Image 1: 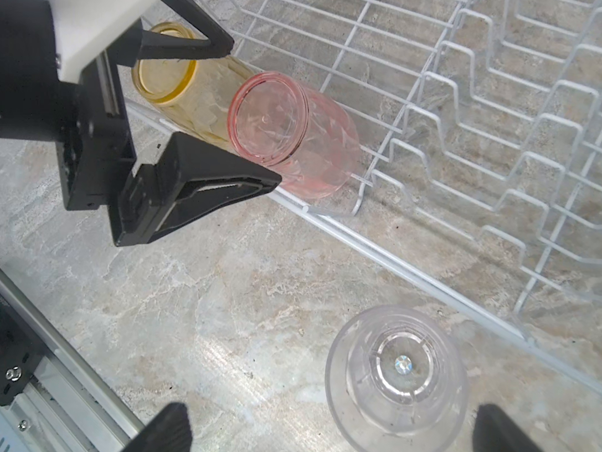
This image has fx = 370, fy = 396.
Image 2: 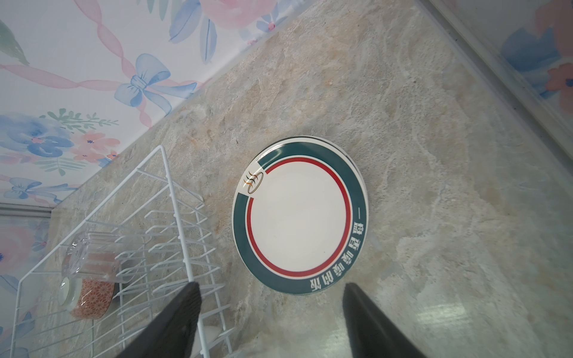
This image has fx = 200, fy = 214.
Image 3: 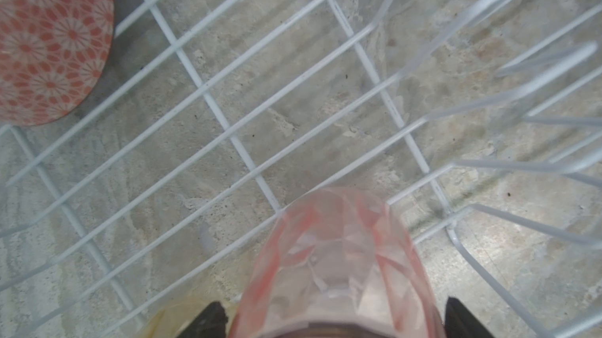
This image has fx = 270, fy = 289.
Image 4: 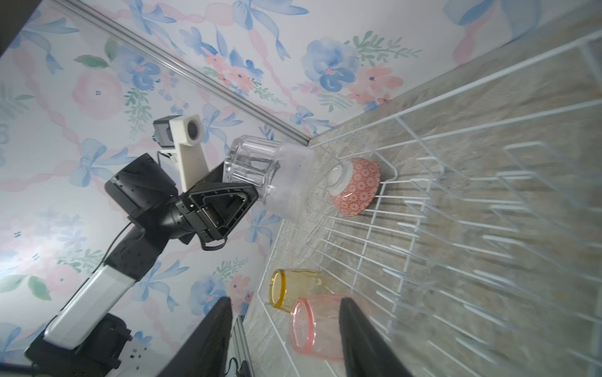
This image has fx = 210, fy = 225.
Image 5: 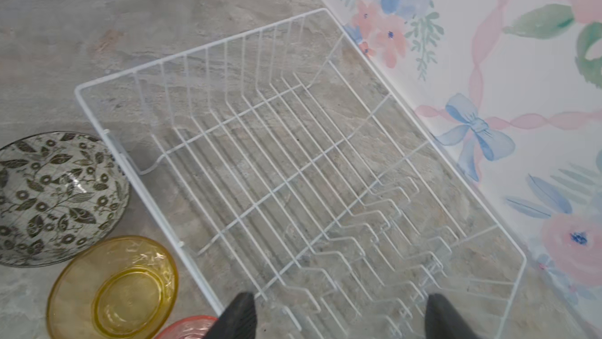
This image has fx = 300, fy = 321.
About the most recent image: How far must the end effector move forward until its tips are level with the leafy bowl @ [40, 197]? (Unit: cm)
18.8 cm
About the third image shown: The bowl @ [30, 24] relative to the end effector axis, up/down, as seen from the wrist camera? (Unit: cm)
up: 8.7 cm
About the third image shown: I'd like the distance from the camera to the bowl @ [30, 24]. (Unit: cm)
11.4 cm
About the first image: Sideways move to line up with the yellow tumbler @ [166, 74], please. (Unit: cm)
left: 12.5 cm
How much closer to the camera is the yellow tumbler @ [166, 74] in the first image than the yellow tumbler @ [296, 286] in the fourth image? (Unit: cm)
8.7 cm
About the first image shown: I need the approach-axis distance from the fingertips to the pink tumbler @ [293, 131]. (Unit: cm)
18.3 cm
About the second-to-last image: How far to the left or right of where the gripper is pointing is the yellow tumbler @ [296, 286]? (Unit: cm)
right: 2.4 cm
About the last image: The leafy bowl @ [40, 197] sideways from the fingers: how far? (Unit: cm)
left: 29.8 cm
